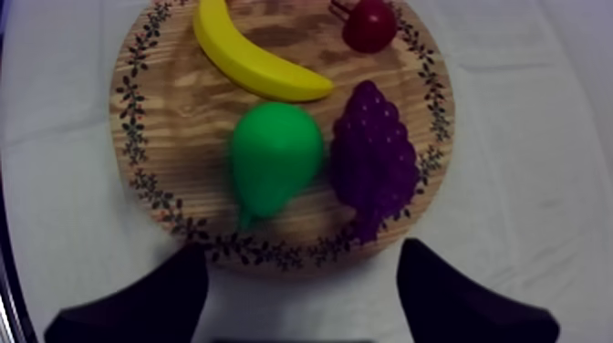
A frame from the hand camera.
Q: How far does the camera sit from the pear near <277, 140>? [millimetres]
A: I'd say 226 millimetres.
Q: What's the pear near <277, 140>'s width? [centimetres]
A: Something like 6.2 centimetres.
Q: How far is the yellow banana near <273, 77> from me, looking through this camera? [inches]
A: That's 9.9 inches.
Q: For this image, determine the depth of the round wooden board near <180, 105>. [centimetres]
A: The round wooden board near <180, 105> sits about 26.3 centimetres away.
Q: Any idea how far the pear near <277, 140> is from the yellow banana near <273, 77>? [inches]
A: Approximately 2.2 inches.
